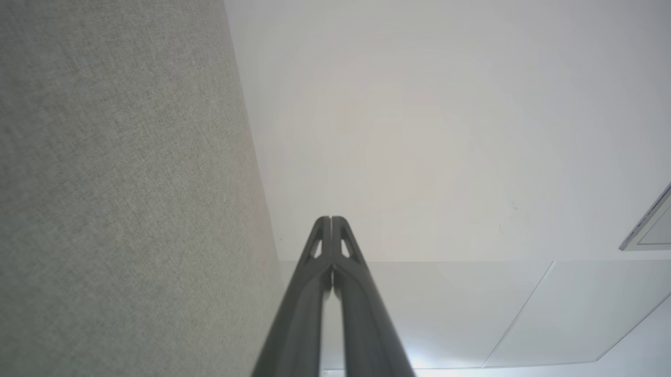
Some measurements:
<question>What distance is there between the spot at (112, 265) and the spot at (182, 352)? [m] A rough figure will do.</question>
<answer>0.11 m</answer>
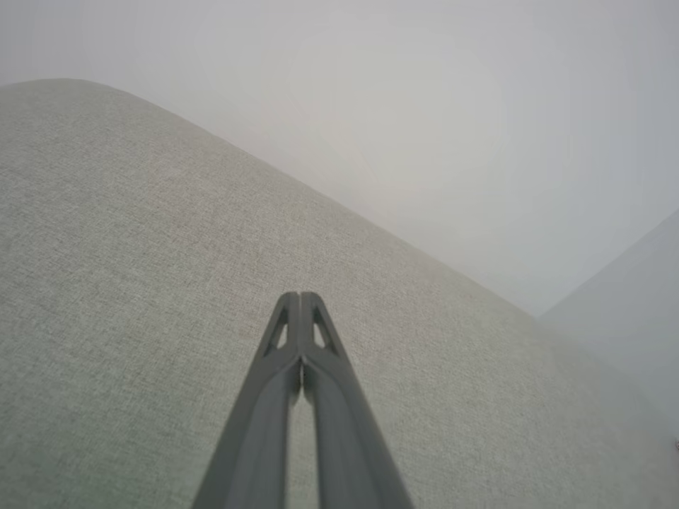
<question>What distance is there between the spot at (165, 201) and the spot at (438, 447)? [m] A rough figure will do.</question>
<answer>0.27 m</answer>
